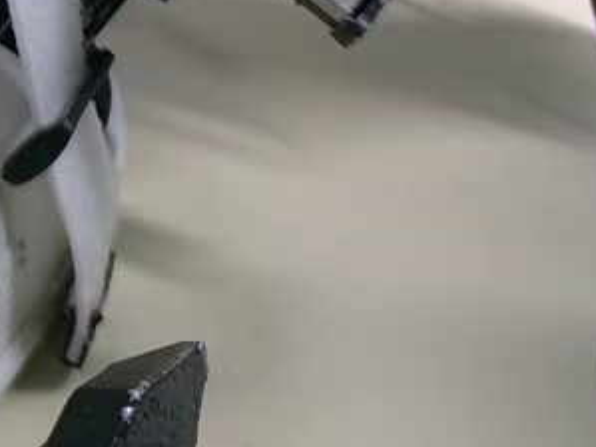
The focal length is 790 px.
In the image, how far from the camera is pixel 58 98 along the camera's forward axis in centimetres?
13.0

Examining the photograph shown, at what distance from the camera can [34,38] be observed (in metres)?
0.12

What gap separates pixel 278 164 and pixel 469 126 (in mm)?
77

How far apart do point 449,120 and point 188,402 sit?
0.18 m

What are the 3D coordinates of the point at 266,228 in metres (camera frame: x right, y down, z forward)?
(-0.008, 0.002, 0.204)

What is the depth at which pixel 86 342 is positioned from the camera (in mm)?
158

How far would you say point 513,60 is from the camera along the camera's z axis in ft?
1.00

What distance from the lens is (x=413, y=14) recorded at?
304mm

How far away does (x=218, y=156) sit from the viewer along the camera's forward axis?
21.7 cm

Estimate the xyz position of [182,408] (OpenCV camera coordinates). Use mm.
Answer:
(-14, 23, 97)

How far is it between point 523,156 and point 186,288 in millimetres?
134

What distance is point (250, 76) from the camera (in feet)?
0.81

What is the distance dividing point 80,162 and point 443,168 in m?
0.13

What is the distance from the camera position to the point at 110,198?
0.16 metres

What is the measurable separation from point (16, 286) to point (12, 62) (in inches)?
1.53

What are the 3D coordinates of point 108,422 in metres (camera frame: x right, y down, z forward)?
(-0.018, 0.019, 0.073)

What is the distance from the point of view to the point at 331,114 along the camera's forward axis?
0.806 feet
